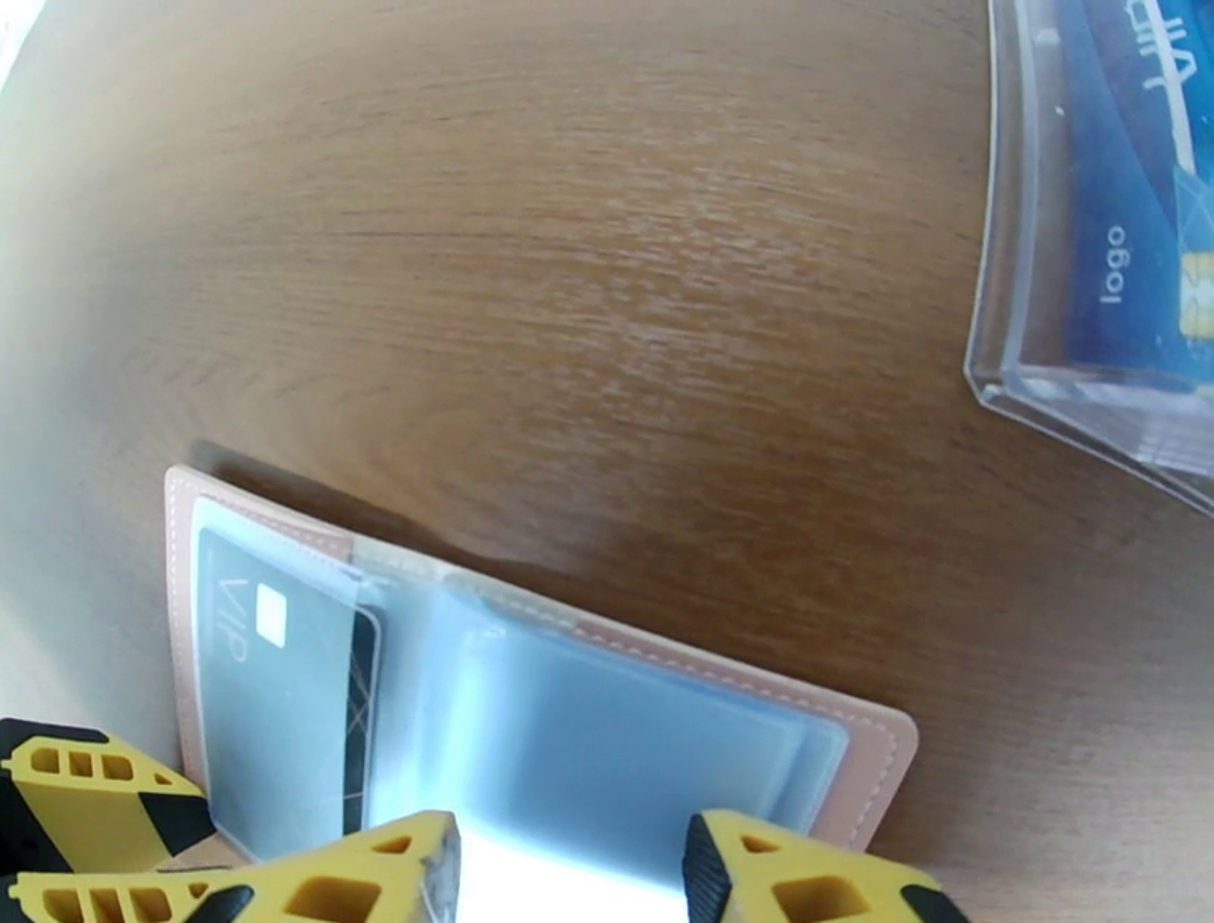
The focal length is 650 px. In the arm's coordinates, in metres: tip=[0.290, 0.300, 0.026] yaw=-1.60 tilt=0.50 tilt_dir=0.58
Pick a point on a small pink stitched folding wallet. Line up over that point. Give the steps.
Small pink stitched folding wallet: at (533, 712)
Going straight down, the gripper lands at: (629, 789)
Gap right in the image ≈ -0.017 m
Gap up in the image ≈ 0.012 m
Image right, in the arm's axes = (cos(yaw), sin(yaw)) = (cos(-1.60), sin(-1.60)) = (-0.029, -1.000)
Image up, in the arm's axes = (-sin(yaw), cos(yaw)) = (1.000, -0.029)
Move = gap right × image right + gap up × image up = -0.017 × (-0.029, -1.000) + 0.012 × (1.000, -0.029) = (0.012, 0.017) m
Target = tip + move = (0.290, 0.300) + (0.012, 0.017) = (0.302, 0.317) m
Length of the move = √(0.012² + 0.017²) = 0.021 m
Lined up already (within 0.02 m)? 0.021 ≥ 0.02, so no
